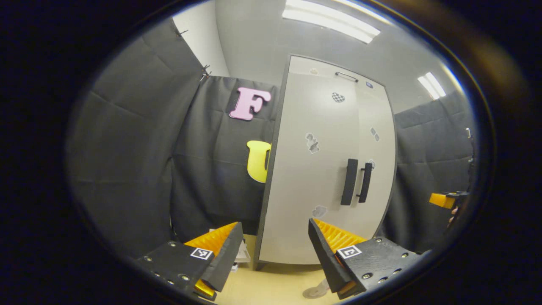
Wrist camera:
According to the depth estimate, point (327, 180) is 44.1 centimetres from the camera.
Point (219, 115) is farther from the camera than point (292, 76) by 63.8 centimetres.
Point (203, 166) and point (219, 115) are 54.7 centimetres apart.
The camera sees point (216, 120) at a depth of 112.9 centimetres.
